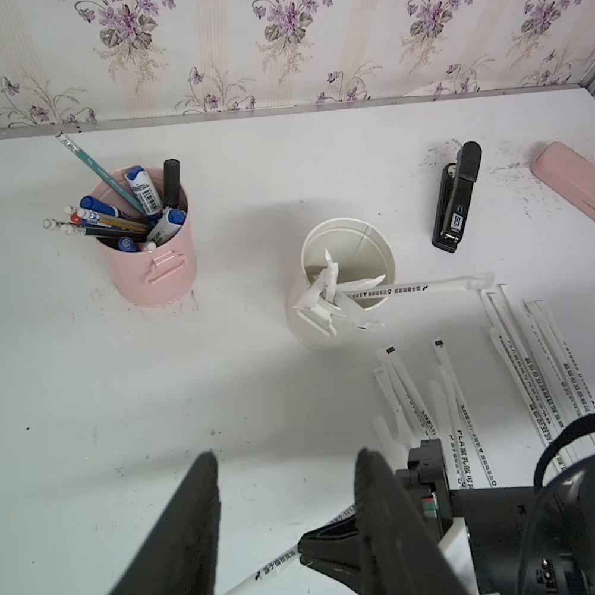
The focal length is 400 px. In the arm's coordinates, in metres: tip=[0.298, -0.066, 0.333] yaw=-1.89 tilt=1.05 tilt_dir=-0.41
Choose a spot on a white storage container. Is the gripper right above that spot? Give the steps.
White storage container: pixel (376, 258)
Spot straight below the gripper: (240, 508)
Offset right in the image ≈ 0.119 m
Offset up in the image ≈ 0.203 m
Image right, in the arm's axes = (cos(yaw), sin(yaw)) = (cos(-1.89), sin(-1.89)) = (-0.314, -0.949)
Image up, in the arm's axes = (-sin(yaw), cos(yaw)) = (0.949, -0.314)
Move = offset right × image right + offset up × image up = 0.119 × (-0.314, -0.949) + 0.203 × (0.949, -0.314) = (0.155, -0.177) m
Goal = tip + move = (0.298, -0.066) + (0.155, -0.177) = (0.453, -0.243) m
Length of the move = √(0.155² + (-0.177)²) = 0.235 m
Lined up (within 0.02 m)? 0.235 ≥ 0.02, so no
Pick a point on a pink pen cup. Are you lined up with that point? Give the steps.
Pink pen cup: pixel (153, 270)
Spot straight below the gripper: (240, 508)
Offset right in the image ≈ -0.097 m
Offset up in the image ≈ 0.172 m
Image right, in the arm's axes = (cos(yaw), sin(yaw)) = (cos(-1.89), sin(-1.89)) = (-0.314, -0.949)
Image up, in the arm's axes = (-sin(yaw), cos(yaw)) = (0.949, -0.314)
Move = offset right × image right + offset up × image up = -0.097 × (-0.314, -0.949) + 0.172 × (0.949, -0.314) = (0.194, 0.038) m
Goal = tip + move = (0.298, -0.066) + (0.194, 0.038) = (0.492, -0.028) m
Length of the move = √(0.194² + 0.038²) = 0.198 m
Lined up (within 0.02 m)? 0.198 ≥ 0.02, so no
